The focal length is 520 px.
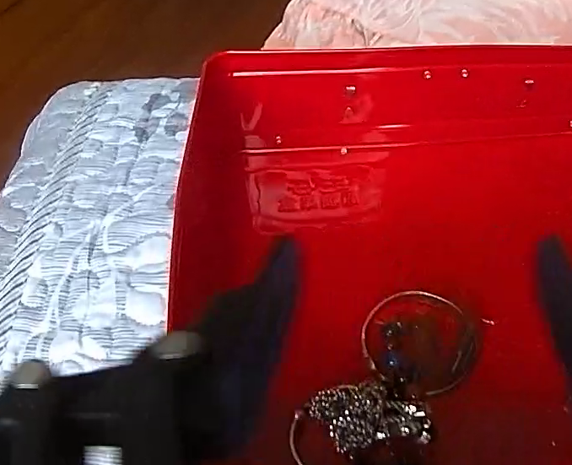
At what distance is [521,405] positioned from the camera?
0.189 m

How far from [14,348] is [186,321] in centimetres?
11.6

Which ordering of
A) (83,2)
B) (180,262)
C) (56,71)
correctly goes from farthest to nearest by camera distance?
(83,2), (56,71), (180,262)

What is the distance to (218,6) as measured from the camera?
55.78 inches

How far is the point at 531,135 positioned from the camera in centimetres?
28.1

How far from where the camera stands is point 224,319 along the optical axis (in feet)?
0.319

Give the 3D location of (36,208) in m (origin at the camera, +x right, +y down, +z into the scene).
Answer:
(-0.142, -0.006, 0.271)

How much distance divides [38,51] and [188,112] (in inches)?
48.49

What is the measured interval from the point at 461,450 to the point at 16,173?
282mm

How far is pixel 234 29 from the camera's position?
52.53 inches

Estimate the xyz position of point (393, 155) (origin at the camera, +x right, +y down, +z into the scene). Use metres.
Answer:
(0.060, -0.043, 0.282)

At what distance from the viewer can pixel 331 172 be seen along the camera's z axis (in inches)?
10.98

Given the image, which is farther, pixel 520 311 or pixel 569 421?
pixel 520 311

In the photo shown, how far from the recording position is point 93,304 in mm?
234

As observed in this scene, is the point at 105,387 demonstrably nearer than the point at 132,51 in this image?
Yes

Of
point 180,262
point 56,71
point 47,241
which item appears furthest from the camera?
point 56,71

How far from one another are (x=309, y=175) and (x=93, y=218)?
0.120 m

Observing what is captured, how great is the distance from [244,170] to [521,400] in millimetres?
178

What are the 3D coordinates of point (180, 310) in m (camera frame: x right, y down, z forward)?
(-0.034, 0.025, 0.161)

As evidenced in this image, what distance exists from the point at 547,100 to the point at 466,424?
188 millimetres

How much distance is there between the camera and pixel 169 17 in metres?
1.383

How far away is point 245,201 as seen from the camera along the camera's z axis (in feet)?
0.874
